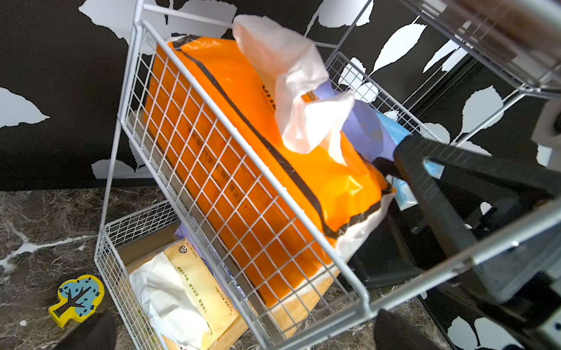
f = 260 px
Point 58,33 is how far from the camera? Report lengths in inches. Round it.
10
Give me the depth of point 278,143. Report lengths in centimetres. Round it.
16
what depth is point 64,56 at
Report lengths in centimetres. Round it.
27
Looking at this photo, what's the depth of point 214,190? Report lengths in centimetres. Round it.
17
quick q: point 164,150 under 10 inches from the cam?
Yes
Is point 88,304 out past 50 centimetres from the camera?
No
